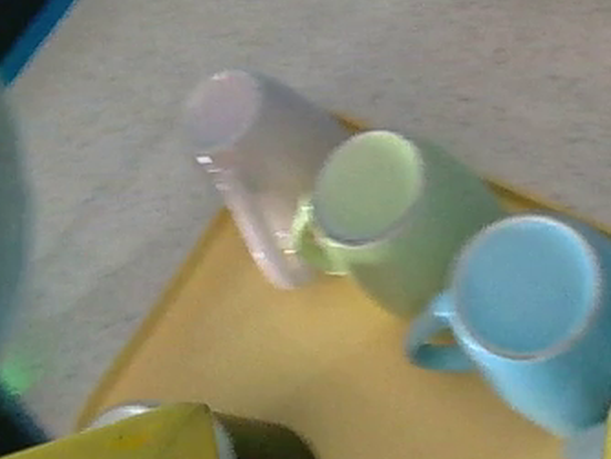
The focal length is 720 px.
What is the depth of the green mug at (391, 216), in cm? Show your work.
True size ≈ 6.9 cm
Edge pixels: (348, 275), (442, 150)
Size in pixels = sqrt((442 - 348)^2 + (275 - 150)^2) = 156 px
Distance from the camera = focal length * true size / size in pixels = 720 * 6.9 / 156 = 31.8 cm
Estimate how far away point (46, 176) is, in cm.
58.6
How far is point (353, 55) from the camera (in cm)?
50.0
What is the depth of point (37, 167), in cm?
59.8
